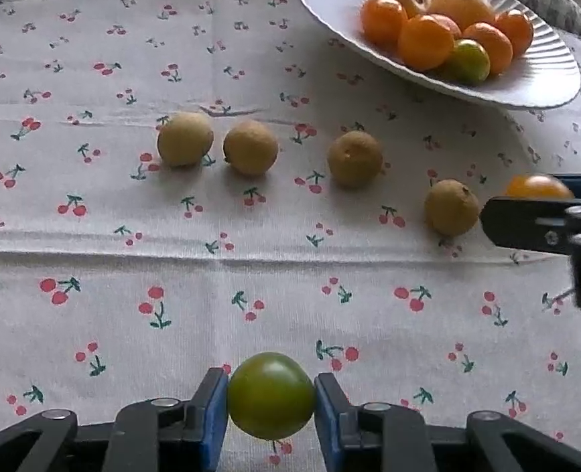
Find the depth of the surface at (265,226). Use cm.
23 centimetres
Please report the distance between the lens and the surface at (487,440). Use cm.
8 centimetres
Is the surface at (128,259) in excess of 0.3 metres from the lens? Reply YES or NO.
NO
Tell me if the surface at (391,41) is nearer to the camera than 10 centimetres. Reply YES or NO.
NO
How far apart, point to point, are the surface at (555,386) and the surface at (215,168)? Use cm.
20 centimetres
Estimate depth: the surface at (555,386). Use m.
0.20 metres
